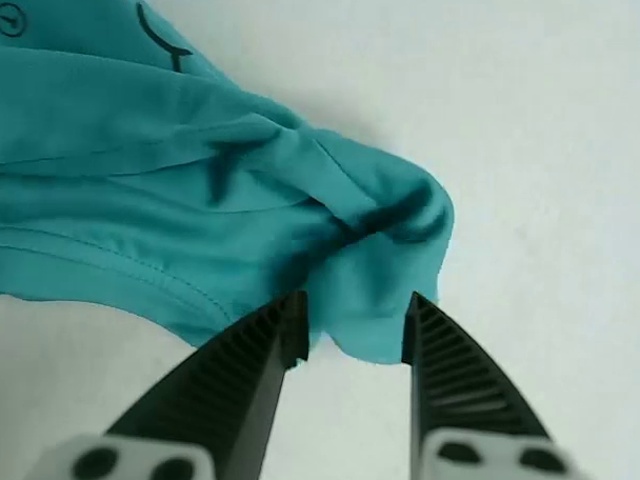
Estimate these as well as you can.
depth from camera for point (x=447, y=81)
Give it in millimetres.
222mm
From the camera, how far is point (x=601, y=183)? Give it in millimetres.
235mm
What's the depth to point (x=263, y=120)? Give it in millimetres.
178mm
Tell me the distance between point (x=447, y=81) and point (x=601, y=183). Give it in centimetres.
9cm
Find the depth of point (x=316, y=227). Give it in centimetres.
20cm
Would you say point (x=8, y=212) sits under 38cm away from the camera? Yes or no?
yes
